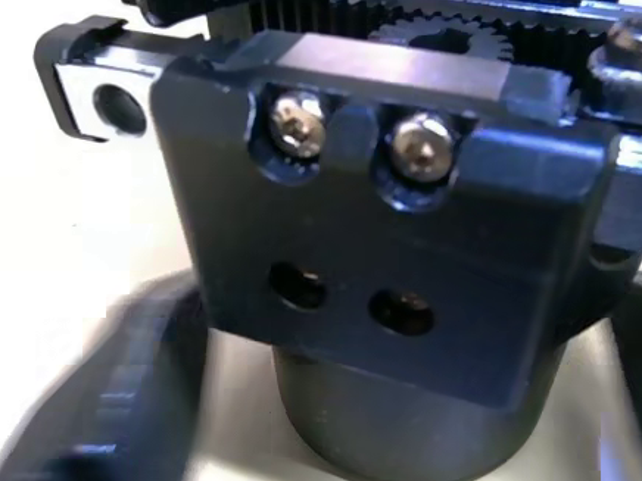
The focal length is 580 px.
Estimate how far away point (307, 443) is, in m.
0.093
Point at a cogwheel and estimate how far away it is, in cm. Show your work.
Pixel: (455, 34)
Opposite edges: (382, 25), (510, 43)
Size in the image = sqrt((510 - 382)^2 + (43 - 25)^2) = 129 px
Actual size: about 1.6 cm
Depth = focal length * actual size / size in the image = 580 * 1.6 / 129 = 7.2 cm
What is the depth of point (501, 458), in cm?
8.8
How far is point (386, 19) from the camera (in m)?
0.073
